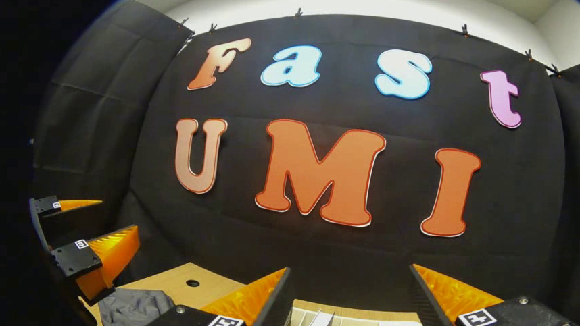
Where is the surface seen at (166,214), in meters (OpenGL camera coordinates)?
(-0.584, -0.240, -0.856)

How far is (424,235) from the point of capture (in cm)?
49.7

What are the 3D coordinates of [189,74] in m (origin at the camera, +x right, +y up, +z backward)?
(-0.501, 0.470, -0.871)

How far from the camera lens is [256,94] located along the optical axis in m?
0.720

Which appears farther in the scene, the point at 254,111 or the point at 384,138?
the point at 254,111

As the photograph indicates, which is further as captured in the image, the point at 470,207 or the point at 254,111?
the point at 254,111

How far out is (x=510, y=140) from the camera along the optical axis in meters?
0.412

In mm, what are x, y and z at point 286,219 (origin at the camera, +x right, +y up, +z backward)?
(-16, -193, -646)

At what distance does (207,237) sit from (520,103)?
4.257ft

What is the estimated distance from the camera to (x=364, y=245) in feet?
1.839

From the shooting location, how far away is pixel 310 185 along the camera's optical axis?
619 millimetres

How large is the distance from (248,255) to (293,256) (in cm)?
17.8

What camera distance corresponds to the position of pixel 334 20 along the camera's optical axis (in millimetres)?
662

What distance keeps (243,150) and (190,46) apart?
81.8 cm

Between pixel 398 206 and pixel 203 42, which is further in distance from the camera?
pixel 203 42

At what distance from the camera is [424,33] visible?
0.539 meters

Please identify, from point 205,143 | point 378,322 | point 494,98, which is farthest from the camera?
point 205,143

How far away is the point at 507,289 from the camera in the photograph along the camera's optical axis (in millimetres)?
342

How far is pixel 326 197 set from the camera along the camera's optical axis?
603mm

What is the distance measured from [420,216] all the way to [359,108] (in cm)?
39.9

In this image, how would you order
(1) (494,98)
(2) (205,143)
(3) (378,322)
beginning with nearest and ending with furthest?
(3) (378,322) → (1) (494,98) → (2) (205,143)

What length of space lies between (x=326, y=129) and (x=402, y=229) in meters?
0.396

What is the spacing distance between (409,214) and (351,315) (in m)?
0.444
